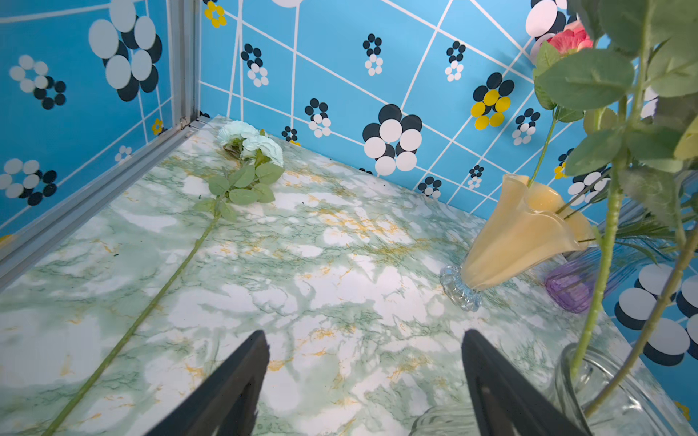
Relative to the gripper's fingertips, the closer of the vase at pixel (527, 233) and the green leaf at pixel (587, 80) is the green leaf.
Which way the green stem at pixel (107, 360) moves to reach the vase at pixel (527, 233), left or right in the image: right.
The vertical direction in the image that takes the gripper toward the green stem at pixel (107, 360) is down.
